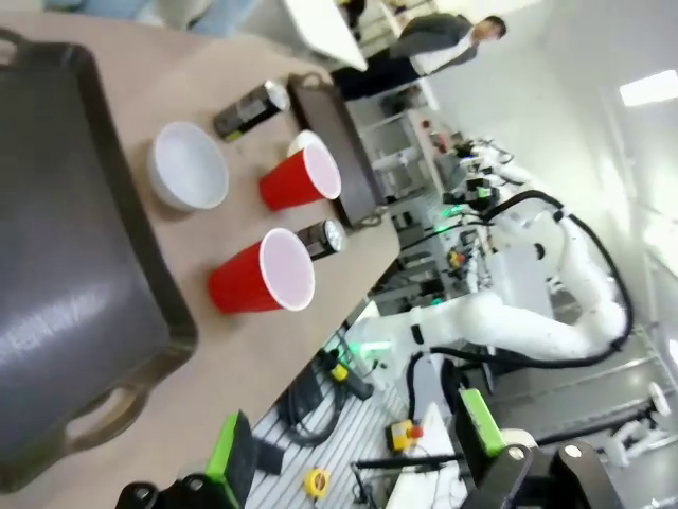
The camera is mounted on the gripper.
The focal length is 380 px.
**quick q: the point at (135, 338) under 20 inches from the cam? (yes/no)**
yes

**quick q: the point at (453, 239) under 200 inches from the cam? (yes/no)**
yes

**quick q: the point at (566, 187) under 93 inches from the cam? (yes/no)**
no

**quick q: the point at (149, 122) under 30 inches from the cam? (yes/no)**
yes

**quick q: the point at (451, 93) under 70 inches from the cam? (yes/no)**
no

